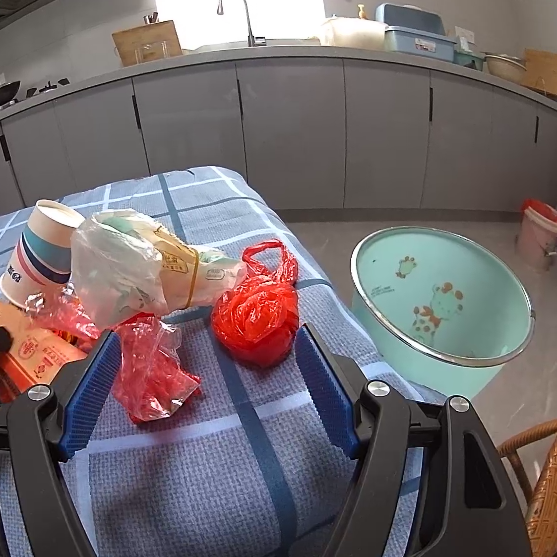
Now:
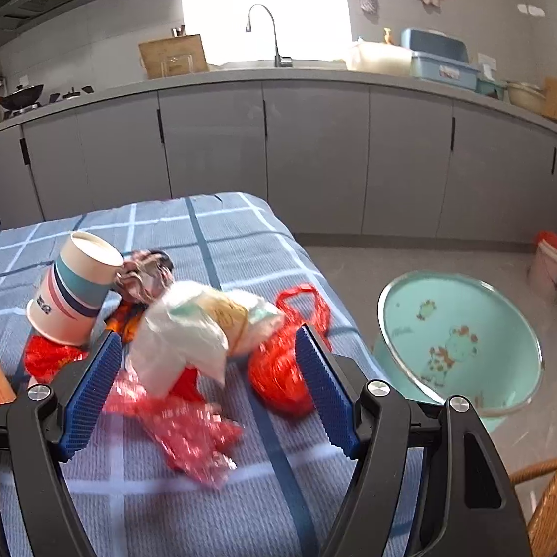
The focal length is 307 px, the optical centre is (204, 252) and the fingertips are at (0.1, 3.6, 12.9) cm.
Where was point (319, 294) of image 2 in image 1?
[287, 248]
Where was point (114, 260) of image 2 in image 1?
[79, 224]
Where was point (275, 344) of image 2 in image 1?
[237, 292]
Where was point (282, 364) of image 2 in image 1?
[243, 310]
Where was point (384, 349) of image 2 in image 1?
[362, 305]
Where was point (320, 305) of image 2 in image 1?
[287, 259]
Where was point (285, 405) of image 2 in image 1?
[250, 352]
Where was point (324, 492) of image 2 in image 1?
[297, 445]
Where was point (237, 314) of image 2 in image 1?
[188, 256]
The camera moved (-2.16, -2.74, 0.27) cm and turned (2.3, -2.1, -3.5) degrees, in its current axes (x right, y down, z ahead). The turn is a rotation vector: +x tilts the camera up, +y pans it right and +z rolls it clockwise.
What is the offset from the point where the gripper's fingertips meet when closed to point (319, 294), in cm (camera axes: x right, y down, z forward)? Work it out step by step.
Same point in image 1: (287, 248)
Lens distortion: too large to triangulate
Estimated depth: about 27.7 cm
Right of the camera: about 11.0 cm
Down from the camera: about 4.1 cm
Offset = (right, down, depth) - fingertips = (11.0, 4.1, 27.7) - (0.1, 3.6, 12.9) = (10.9, 0.5, 14.8) cm
Would closing now pinch that exact spot? no
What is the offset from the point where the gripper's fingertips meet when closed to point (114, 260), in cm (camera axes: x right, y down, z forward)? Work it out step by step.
Same point in image 1: (79, 224)
Lens distortion: too large to triangulate
Estimated depth: about 24.6 cm
Right of the camera: about -7.4 cm
Down from the camera: about 0.7 cm
Offset = (right, down, depth) - fingertips = (-7.4, 0.7, 24.6) - (0.1, 3.6, 12.9) = (-7.5, -2.9, 11.7) cm
Would closing now pinch that exact spot? no
